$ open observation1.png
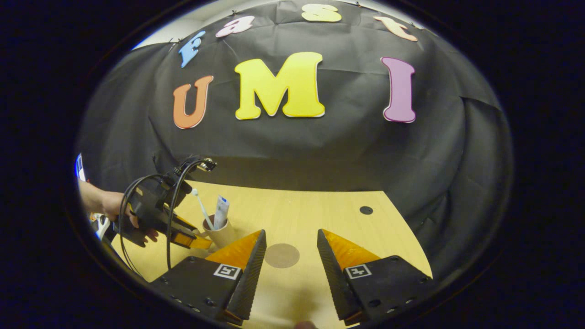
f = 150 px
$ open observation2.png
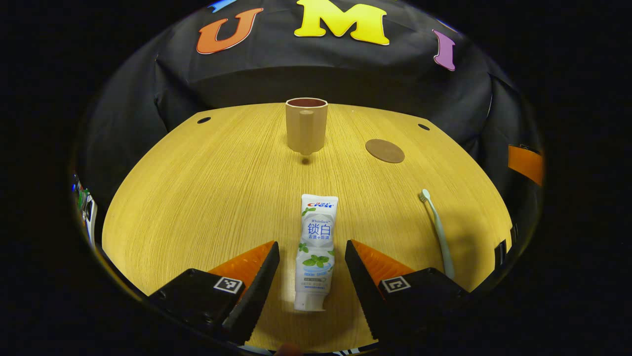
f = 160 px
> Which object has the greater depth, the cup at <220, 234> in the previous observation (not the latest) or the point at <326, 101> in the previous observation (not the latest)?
The point at <326, 101> in the previous observation (not the latest).
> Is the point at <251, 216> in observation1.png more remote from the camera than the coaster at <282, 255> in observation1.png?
Yes.
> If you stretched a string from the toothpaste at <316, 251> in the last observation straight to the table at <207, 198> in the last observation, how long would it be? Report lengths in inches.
~7.1 inches.
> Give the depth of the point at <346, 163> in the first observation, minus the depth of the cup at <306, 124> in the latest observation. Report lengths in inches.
12.3 inches.
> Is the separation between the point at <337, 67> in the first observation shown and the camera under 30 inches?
Yes.
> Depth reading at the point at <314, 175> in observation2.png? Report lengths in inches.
~9.7 inches.
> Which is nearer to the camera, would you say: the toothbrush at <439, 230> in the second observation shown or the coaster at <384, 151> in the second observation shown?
The toothbrush.
